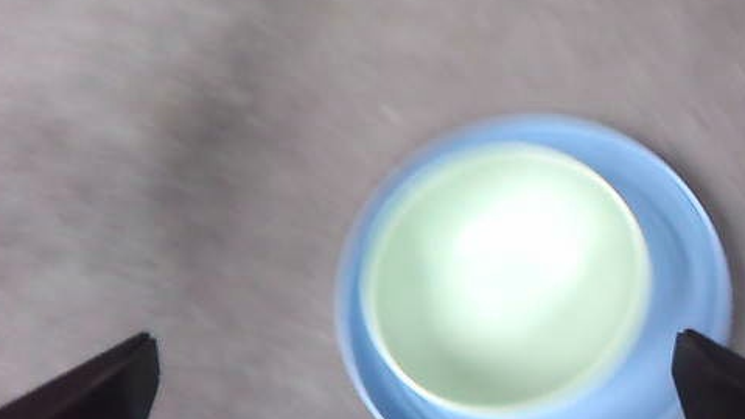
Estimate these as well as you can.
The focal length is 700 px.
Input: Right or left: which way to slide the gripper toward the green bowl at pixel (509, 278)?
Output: Right.
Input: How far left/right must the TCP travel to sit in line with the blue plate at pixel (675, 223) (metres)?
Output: Right 0.136 metres.
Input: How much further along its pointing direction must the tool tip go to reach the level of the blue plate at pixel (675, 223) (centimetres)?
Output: 23.3 centimetres.
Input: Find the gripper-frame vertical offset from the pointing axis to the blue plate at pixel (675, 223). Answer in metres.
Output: Down 0.080 metres.
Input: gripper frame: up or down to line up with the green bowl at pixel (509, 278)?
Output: Down.
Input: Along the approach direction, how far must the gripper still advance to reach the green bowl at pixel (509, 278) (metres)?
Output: 0.247 metres.
